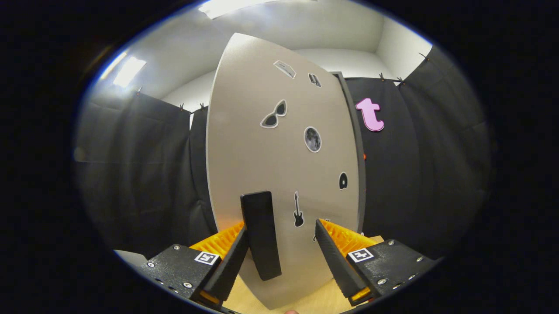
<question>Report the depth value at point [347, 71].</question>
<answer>The camera is 122.5 cm from point [347, 71].</answer>
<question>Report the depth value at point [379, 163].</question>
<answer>The camera is 79.2 cm from point [379, 163].</answer>
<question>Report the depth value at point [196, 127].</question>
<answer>The camera is 108.4 cm from point [196, 127].</answer>
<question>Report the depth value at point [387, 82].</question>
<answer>The camera is 75.0 cm from point [387, 82].</answer>
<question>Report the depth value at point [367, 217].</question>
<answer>The camera is 79.0 cm from point [367, 217].</answer>
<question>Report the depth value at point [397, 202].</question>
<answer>The camera is 71.5 cm from point [397, 202].</answer>
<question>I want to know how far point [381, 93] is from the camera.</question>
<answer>It's about 77.9 cm away.</answer>
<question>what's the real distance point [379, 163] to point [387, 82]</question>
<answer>It's about 80.4 cm.</answer>
